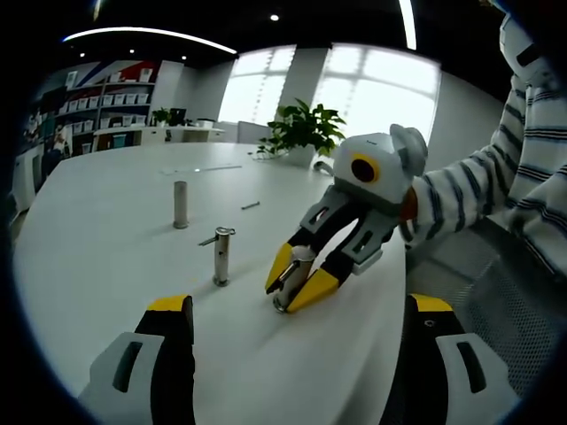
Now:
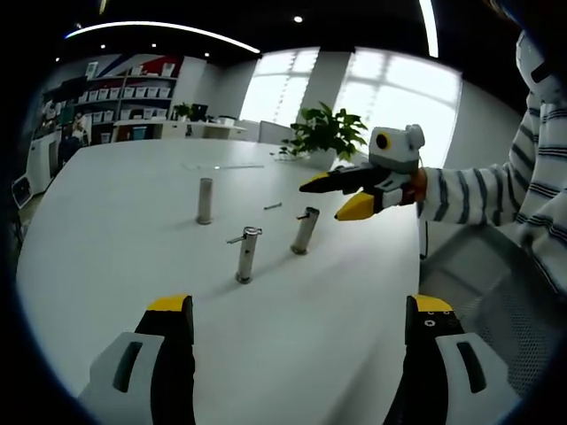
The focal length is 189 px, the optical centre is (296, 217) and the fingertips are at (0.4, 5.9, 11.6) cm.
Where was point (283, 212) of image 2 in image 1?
[262, 210]
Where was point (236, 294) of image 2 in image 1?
[214, 297]
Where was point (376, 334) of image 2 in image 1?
[374, 330]
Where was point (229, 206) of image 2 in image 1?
[208, 208]
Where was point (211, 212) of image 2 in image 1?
[187, 216]
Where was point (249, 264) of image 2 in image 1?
[225, 266]
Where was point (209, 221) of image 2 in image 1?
[185, 225]
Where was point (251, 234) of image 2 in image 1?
[222, 234]
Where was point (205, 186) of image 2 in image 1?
[179, 189]
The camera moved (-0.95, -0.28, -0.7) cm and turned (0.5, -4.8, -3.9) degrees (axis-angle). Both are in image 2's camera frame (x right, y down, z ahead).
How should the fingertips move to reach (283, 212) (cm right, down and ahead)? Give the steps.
Match in image 1: (262, 210)
Lens distortion: small
With the camera's turn undone = (262, 210) rotated by (-0.5, 4.8, 3.9) degrees = (279, 210)
Shift in x = 279 - 283 = -4 px, too small to triangulate
Depth by eye ≈ 36.7 cm
Right of the camera = (x - centre x) * depth / focal length = (283 - 296) * 36.7 / 189 = -2.5 cm
Down from the camera = (y - centre y) * depth / focal length = (212 - 217) * 36.7 / 189 = -1.0 cm
From the fingertips = (right, down, depth) - fingertips = (-2.5, -1.0, 36.7) - (0.4, 5.9, 11.6) = (-2.9, -6.9, 25.1) cm
Would closing now pinch that exact spot? no
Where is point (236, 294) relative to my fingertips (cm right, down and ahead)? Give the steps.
Match in image 1: (214, 297)
Lens distortion: too large to triangulate
Depth by eye ≈ 16.9 cm
Right of the camera ≈ -5.9 cm
Down from the camera ≈ 7.6 cm
From the fingertips = (right, down, depth) - fingertips = (-5.9, 7.6, 16.9) - (0.4, 5.9, 11.6) = (-6.3, 1.7, 5.3) cm
Would closing now pinch that exact spot? no
